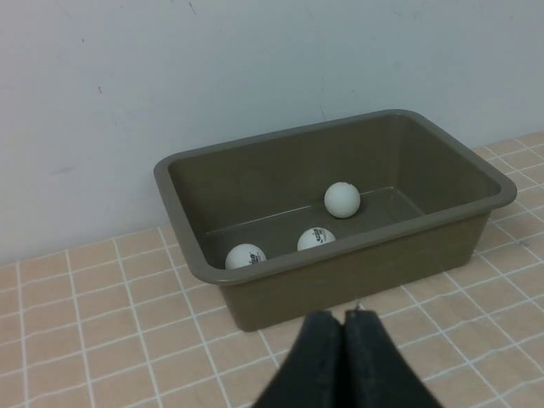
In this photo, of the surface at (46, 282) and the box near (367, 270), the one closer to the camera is the box near (367, 270).
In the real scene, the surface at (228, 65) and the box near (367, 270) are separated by 10.2 in, point to point.
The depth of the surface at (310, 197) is 28.5 in.
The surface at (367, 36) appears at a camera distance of 27.0 in.
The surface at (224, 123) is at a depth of 27.1 in.
